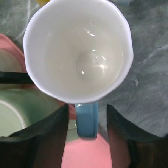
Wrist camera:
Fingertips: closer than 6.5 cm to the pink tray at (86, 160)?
Nope
